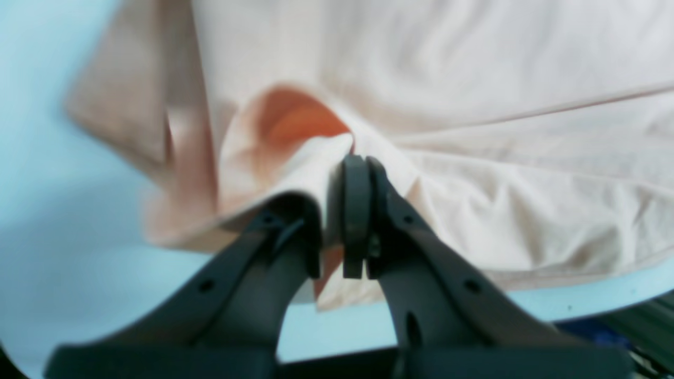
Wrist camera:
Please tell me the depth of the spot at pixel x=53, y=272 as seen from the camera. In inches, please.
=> About 8.7 inches.
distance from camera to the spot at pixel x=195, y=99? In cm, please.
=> Close to 20.4 centimeters.
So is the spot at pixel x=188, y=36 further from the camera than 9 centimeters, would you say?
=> yes
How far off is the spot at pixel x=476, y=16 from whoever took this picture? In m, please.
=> Maybe 0.197 meters.
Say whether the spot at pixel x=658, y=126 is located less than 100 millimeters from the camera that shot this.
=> no
